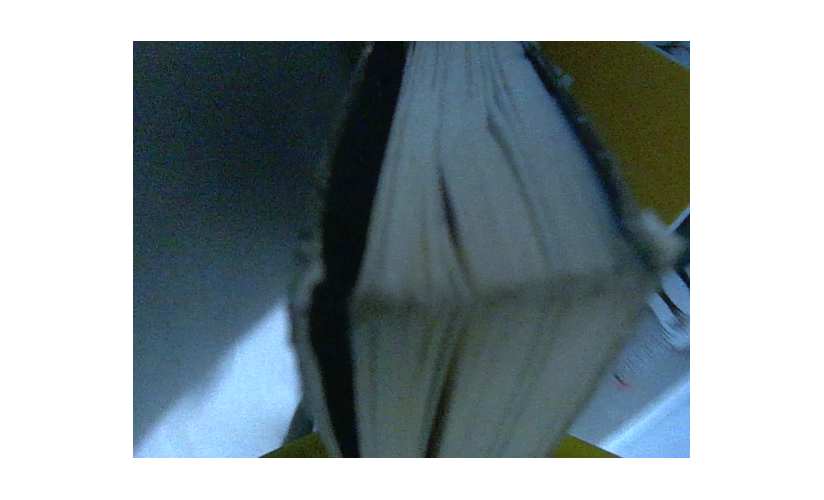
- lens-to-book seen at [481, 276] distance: 5.1 cm
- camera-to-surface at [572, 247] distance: 5.2 cm
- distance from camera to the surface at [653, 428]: 16.9 cm
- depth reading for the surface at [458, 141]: 6.3 cm
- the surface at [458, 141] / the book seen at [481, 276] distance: 2.2 cm
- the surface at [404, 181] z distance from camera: 5.9 cm
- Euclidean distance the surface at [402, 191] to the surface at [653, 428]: 17.1 cm
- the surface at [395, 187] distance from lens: 5.9 cm
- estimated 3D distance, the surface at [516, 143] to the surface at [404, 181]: 1.8 cm
